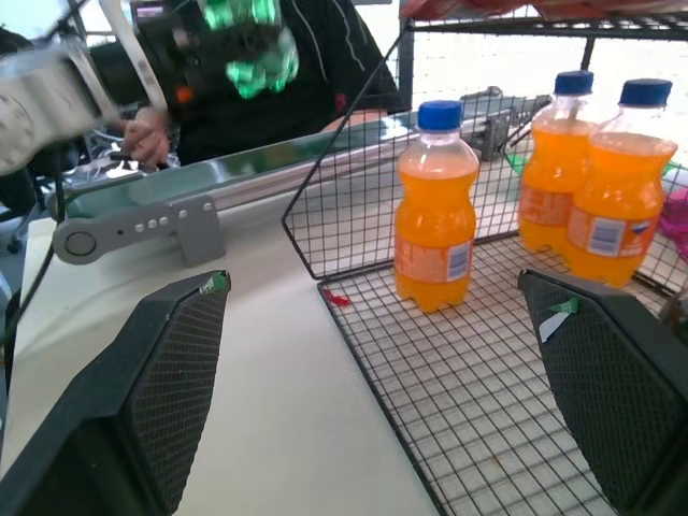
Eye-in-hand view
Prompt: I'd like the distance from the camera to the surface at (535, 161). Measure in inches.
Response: About 14.8 in

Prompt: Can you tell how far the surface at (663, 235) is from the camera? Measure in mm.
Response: About 393 mm

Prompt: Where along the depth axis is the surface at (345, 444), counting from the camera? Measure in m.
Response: About 0.247 m

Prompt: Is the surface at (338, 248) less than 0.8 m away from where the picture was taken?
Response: Yes

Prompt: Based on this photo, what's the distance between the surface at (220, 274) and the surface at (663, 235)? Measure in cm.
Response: About 44.4 cm

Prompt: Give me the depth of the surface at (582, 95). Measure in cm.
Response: About 33.4 cm

